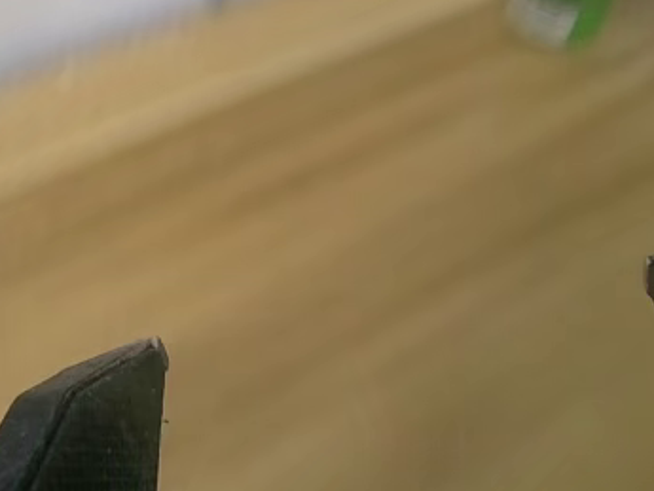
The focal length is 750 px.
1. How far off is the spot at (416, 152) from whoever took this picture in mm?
Around 339 millimeters
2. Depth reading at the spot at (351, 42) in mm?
Around 382 millimeters
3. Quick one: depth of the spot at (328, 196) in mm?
Around 316 millimeters
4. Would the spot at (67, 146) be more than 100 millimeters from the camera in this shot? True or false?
True
